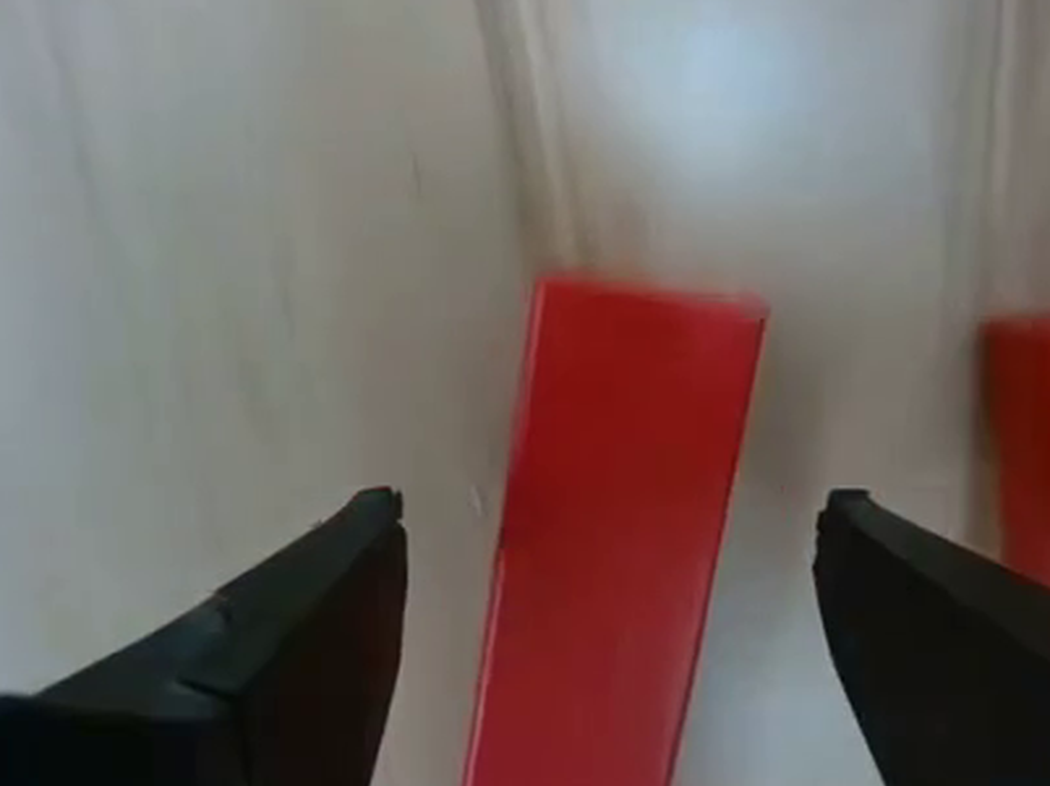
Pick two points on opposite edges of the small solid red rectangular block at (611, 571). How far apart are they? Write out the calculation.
Real size ≈ 2.7 cm
Edges: (499, 553), (708, 587)
Size in the image = √((708 - 499)² + (587 - 553)²) = 212 px
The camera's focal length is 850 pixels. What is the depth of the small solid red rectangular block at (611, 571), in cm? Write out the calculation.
Depth = focal length · real size / size in the image = 850 · 2.7 / 212 = 10.8 cm
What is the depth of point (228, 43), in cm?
11.4
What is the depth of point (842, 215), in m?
0.12
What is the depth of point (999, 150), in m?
0.12
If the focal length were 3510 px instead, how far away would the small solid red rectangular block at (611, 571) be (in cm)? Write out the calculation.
Depth = focal length · real size / size in the image = 3510 · 2.7 / 212 = 44.7 cm
